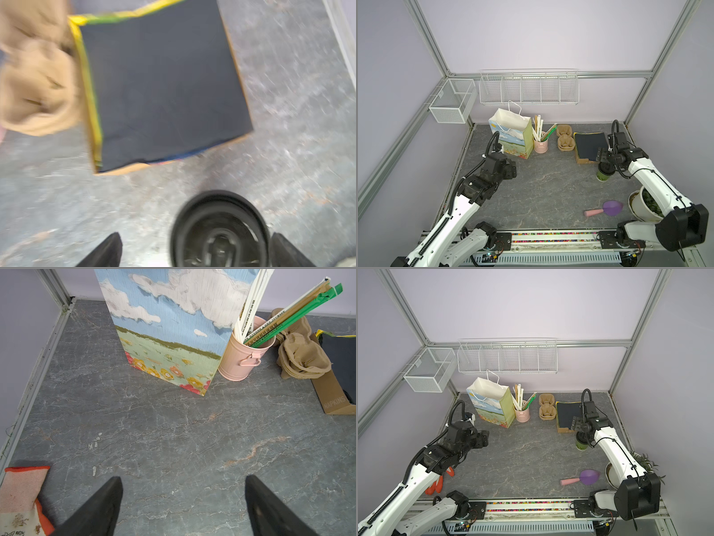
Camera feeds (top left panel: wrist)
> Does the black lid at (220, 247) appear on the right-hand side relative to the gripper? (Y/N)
Y
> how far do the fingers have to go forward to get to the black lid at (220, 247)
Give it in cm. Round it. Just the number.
3
